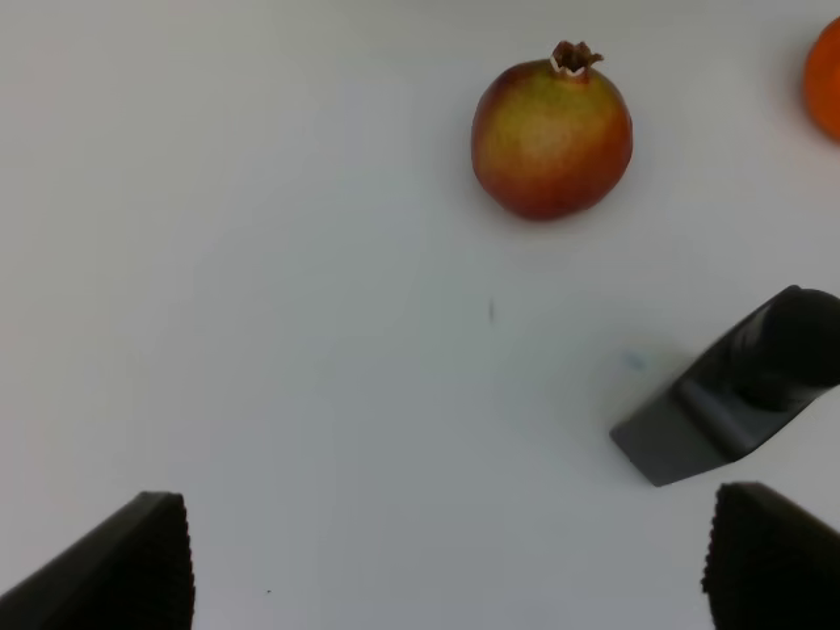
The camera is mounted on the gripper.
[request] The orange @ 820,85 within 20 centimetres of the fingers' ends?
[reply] no
